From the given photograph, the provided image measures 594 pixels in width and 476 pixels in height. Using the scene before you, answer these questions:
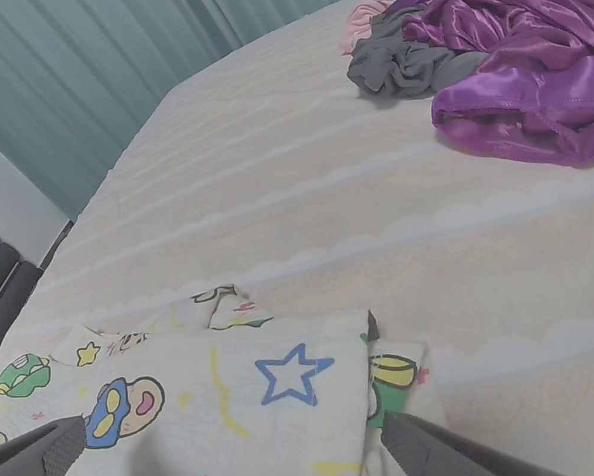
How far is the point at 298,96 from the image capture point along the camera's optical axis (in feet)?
1.259

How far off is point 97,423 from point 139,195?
35.5 cm

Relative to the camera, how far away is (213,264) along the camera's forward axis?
0.707 ft

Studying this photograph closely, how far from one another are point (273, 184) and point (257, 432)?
0.662 ft

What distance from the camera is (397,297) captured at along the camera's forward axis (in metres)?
0.145

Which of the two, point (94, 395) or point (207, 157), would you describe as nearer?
point (94, 395)

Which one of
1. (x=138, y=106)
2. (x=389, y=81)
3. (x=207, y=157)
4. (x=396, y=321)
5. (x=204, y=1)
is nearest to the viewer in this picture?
(x=396, y=321)

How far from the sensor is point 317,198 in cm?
22.1

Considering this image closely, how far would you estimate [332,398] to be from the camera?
0.300ft

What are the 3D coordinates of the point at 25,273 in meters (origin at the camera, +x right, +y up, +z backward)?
(-1.604, -0.185, -1.375)

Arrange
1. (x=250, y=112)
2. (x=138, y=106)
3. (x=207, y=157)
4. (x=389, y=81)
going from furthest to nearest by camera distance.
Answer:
(x=138, y=106) > (x=250, y=112) > (x=207, y=157) > (x=389, y=81)

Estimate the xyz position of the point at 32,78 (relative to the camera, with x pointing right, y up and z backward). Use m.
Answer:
(-1.367, 0.927, -1.185)

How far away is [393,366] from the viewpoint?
0.336 ft

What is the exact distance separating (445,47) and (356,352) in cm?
26.9

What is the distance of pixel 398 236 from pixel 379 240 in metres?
0.011

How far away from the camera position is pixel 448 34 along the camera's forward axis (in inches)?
9.05

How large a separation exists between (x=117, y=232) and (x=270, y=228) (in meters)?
0.238

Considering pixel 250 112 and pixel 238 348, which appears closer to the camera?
pixel 238 348

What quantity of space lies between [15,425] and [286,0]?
1570 millimetres

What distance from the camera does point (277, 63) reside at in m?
0.572

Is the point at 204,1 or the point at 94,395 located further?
the point at 204,1

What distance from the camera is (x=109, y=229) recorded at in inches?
14.23

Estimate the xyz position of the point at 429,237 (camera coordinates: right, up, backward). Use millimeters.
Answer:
(70, 1, -161)
